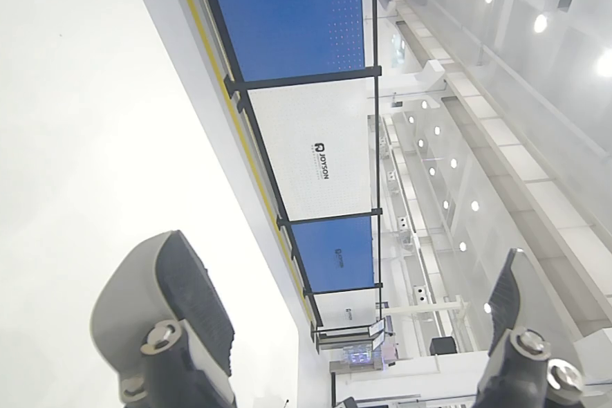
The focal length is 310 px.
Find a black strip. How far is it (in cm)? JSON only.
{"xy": [366, 72], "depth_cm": 219.4}
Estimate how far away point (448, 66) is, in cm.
617.2
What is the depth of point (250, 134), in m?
2.52
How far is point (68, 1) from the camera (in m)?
0.25
